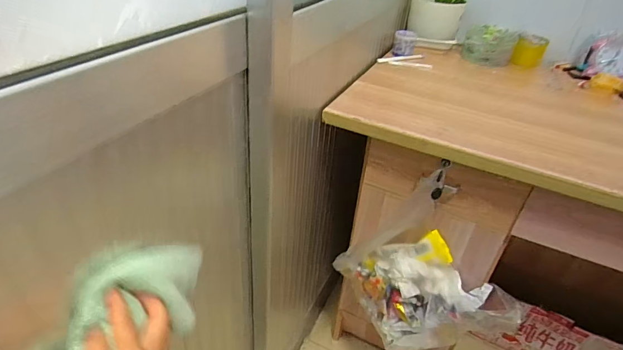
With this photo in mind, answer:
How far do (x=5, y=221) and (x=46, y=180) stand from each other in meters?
0.040

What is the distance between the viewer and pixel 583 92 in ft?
2.862

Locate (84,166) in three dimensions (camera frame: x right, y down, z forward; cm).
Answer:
(-19.5, -0.7, 33.3)

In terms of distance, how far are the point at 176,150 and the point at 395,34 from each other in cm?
69.5

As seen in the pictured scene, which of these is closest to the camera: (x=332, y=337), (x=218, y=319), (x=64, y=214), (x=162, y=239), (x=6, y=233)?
(x=6, y=233)

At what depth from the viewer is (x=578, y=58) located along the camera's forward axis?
970mm

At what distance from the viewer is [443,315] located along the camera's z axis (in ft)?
2.375

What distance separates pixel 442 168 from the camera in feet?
2.129

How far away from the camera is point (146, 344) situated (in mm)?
375

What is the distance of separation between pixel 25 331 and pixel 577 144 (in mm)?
723

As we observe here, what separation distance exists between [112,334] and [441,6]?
100.1 cm

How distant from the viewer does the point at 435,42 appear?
3.335 ft

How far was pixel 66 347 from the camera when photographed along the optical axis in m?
0.352

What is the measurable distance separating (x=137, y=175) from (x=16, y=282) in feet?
0.431

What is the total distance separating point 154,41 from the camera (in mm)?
344

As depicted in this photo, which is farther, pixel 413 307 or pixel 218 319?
pixel 413 307

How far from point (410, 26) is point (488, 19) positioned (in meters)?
0.255

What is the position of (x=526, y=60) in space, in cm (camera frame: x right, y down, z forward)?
(53.1, -28.3, 96.0)

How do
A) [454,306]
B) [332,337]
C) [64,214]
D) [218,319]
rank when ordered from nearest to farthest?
1. [64,214]
2. [218,319]
3. [454,306]
4. [332,337]

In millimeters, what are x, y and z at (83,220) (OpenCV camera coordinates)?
(-204, 41, 348)

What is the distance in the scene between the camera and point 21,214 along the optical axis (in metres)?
0.298

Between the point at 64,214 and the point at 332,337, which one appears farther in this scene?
the point at 332,337

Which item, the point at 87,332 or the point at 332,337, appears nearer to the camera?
the point at 87,332
